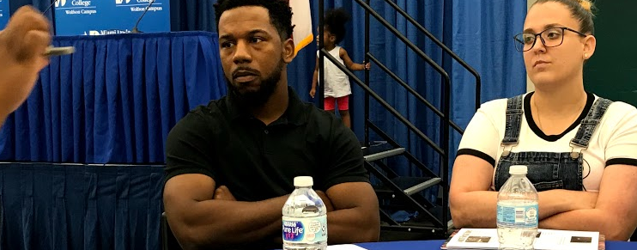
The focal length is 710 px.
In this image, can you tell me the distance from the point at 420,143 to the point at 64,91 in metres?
2.53

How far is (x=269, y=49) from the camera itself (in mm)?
2482

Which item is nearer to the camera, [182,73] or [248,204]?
[248,204]

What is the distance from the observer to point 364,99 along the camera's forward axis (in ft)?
17.1

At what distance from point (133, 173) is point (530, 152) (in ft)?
9.05

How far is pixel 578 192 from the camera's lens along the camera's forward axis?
204 cm

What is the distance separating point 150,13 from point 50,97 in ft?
3.37

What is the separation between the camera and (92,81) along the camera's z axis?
444 centimetres

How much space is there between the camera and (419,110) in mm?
5384

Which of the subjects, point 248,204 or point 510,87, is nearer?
point 248,204

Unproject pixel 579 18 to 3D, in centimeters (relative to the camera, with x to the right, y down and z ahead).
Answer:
(85, -35, 232)

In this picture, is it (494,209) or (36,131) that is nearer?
(494,209)

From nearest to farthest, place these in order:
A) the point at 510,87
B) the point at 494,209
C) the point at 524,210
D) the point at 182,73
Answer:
the point at 524,210 < the point at 494,209 < the point at 182,73 < the point at 510,87

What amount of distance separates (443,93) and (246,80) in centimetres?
195

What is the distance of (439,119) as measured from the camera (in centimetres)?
531

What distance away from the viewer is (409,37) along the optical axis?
5.41m

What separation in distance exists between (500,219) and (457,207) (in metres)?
0.62

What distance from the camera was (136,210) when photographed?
432cm

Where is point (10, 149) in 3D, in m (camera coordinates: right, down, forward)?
(-1.99, 0.16, 4.68)

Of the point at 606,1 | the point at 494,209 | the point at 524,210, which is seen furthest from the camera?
the point at 606,1

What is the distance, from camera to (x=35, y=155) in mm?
4609

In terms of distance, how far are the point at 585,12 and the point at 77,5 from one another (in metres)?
4.06

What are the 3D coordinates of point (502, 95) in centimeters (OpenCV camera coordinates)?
(131, -21, 506)
